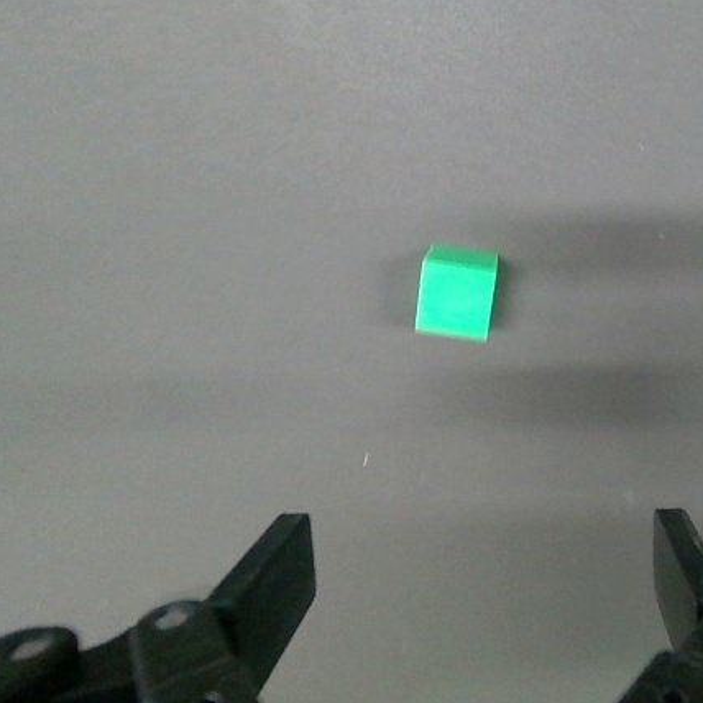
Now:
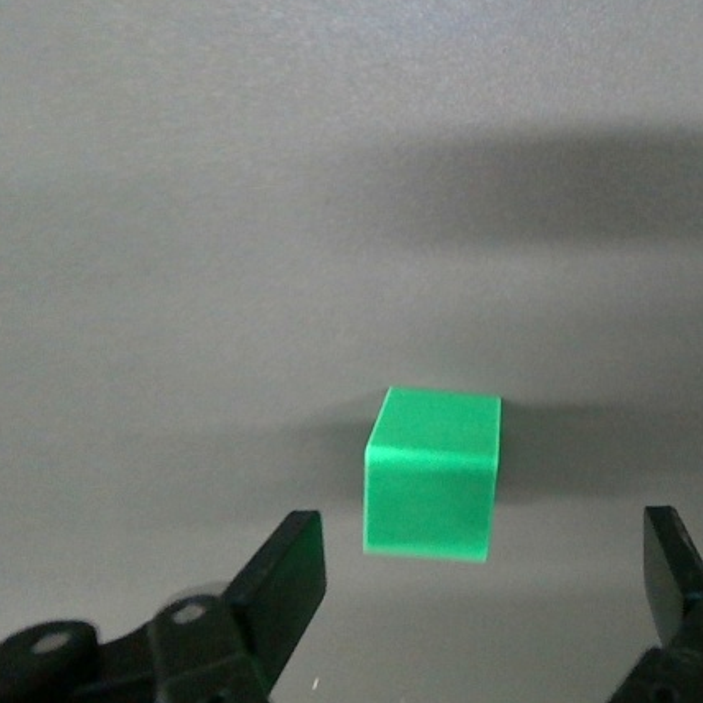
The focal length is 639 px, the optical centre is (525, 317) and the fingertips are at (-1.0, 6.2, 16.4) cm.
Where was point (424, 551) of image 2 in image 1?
[452, 333]
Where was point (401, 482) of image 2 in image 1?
[442, 281]
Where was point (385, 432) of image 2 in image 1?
[433, 256]
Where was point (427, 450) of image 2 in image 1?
[458, 264]
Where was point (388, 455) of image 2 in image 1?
[435, 265]
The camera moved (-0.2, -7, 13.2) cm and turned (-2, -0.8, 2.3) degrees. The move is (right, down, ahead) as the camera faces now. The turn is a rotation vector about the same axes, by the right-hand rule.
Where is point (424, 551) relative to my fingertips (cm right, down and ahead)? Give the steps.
In image 1: (452, 333)
Lens distortion: small
With the camera's turn undone = (452, 333) rotated by (2, 0.8, -2.3) degrees = (461, 313)
Parallax in y = 313 - 551 = -238 px
Pixels from centre = 313 - 317 = -4 px
Depth = (focal length · move down - pixels from centre · move ahead) / parallax = (639 · (-7) - (-4) · 13.2) / (-238) = (-4473 - (-52.8)) / (-238) = -4420.2 / (-238) = 18.6 cm
Right of the camera = (x - centre x) · depth / focal length = (424 - 525) · 18.6 / 639 = -2.9 cm
Down from the camera = (y - centre y) · depth / focal length = (551 - 317) · 18.6 / 639 = 6.8 cm
From the fingertips = (right, down, depth) - fingertips = (-2.9, 6.8, 18.6) - (-1.0, 6.2, 16.4) = (-1.9, 0.6, 2.2) cm
Between the fingers? no
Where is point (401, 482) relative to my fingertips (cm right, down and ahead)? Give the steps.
In image 1: (442, 281)
Lens distortion: small
With the camera's turn undone = (442, 281) rotated by (2, 0.8, -2.3) degrees = (449, 262)
Parallax in y = 262 - 482 = -220 px
Pixels from centre = 262 - 317 = -55 px
Depth = (focal length · move down - pixels from centre · move ahead) / parallax = (639 · (-7) - (-55) · 13.2) / (-220) = (-4473 - (-726)) / (-220) = -3747 / (-220) = 17.0 cm
Right of the camera = (x - centre x) · depth / focal length = (401 - 525) · 17.0 / 639 = -3.3 cm
Down from the camera = (y - centre y) · depth / focal length = (482 - 317) · 17.0 / 639 = 4.4 cm
From the fingertips = (right, down, depth) - fingertips = (-3.3, 4.4, 17.0) - (-1.0, 6.2, 16.4) = (-2.3, -1.8, 0.6) cm
Between the fingers? no
